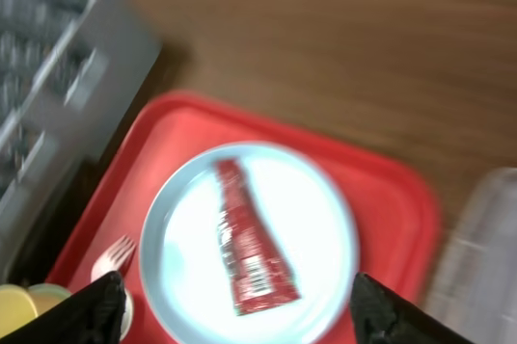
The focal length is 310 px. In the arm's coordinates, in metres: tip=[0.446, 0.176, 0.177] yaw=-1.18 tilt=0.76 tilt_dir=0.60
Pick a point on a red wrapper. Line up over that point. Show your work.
Red wrapper: pixel (258, 268)
Going straight down, the gripper lands at: (278, 279)
Offset right in the picture ≈ -0.016 m
Offset up in the picture ≈ 0.009 m
Picture right, in the arm's axes = (cos(yaw), sin(yaw)) = (cos(-1.18), sin(-1.18)) = (0.381, -0.925)
Picture up, in the arm's axes = (-sin(yaw), cos(yaw)) = (0.925, 0.381)
Move = offset right · picture right + offset up · picture up = -0.016 · (0.381, -0.925) + 0.009 · (0.925, 0.381) = (0.002, 0.018) m
New position = tip + move = (0.446, 0.176) + (0.002, 0.018) = (0.448, 0.194) m
Length of the move = √(0.002² + 0.018²) = 0.018 m
Lined up before the move (within 0.02 m)? 0.018 < 0.02, so yes
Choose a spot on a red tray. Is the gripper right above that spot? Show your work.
Red tray: pixel (185, 124)
Going straight down, the gripper lands at: (278, 279)
Offset right in the picture ≈ -0.094 m
Offset up in the picture ≈ 0.155 m
Picture right, in the arm's axes = (cos(yaw), sin(yaw)) = (cos(-1.18), sin(-1.18)) = (0.381, -0.925)
Picture up, in the arm's axes = (-sin(yaw), cos(yaw)) = (0.925, 0.381)
Move = offset right · picture right + offset up · picture up = -0.094 · (0.381, -0.925) + 0.155 · (0.925, 0.381) = (0.108, 0.146) m
New position = tip + move = (0.446, 0.176) + (0.108, 0.146) = (0.554, 0.322) m
Length of the move = √(0.108² + 0.146²) = 0.182 m
Lined up (within 0.02 m)? 0.182 ≥ 0.02, so no
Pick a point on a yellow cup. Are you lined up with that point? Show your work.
Yellow cup: pixel (3, 309)
Going straight down, the gripper lands at: (278, 279)
Offset right in the picture ≈ -0.189 m
Offset up in the picture ≈ -0.022 m
Picture right, in the arm's axes = (cos(yaw), sin(yaw)) = (cos(-1.18), sin(-1.18)) = (0.381, -0.925)
Picture up, in the arm's axes = (-sin(yaw), cos(yaw)) = (0.925, 0.381)
Move = offset right · picture right + offset up · picture up = -0.189 · (0.381, -0.925) + (-0.022) · (0.925, 0.381) = (-0.092, 0.166) m
New position = tip + move = (0.446, 0.176) + (-0.092, 0.166) = (0.354, 0.342) m
Length of the move = √((-0.092)² + 0.166²) = 0.190 m
Lined up (within 0.02 m)? 0.190 ≥ 0.02, so no
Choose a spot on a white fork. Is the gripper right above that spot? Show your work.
White fork: pixel (112, 260)
Going straight down, the gripper lands at: (278, 279)
Offset right in the picture ≈ -0.158 m
Offset up in the picture ≈ 0.015 m
Picture right, in the arm's axes = (cos(yaw), sin(yaw)) = (cos(-1.18), sin(-1.18)) = (0.381, -0.925)
Picture up, in the arm's axes = (-sin(yaw), cos(yaw)) = (0.925, 0.381)
Move = offset right · picture right + offset up · picture up = -0.158 · (0.381, -0.925) + 0.015 · (0.925, 0.381) = (-0.046, 0.152) m
New position = tip + move = (0.446, 0.176) + (-0.046, 0.152) = (0.400, 0.328) m
Length of the move = √((-0.046)² + 0.152²) = 0.159 m
Lined up (within 0.02 m)? 0.159 ≥ 0.02, so no
